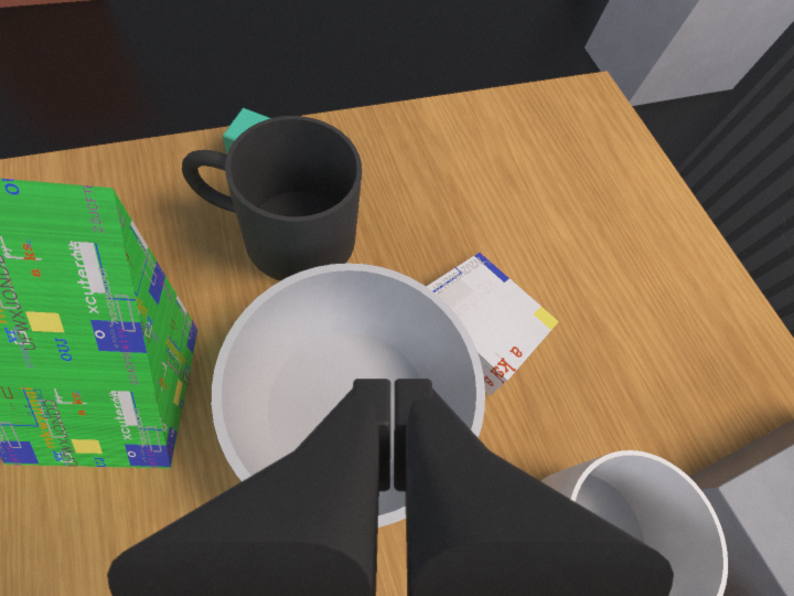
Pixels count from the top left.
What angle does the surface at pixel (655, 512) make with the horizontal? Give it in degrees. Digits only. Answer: 89
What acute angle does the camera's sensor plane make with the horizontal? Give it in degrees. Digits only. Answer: 27
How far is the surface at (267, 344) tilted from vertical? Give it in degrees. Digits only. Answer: 25
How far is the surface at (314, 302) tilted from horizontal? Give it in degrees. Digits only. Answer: 72
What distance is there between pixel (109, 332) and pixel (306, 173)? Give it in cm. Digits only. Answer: 18.0
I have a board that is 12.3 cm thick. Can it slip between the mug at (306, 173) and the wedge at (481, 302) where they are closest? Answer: No.
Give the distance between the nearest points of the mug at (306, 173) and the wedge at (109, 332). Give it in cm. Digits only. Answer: 5.8
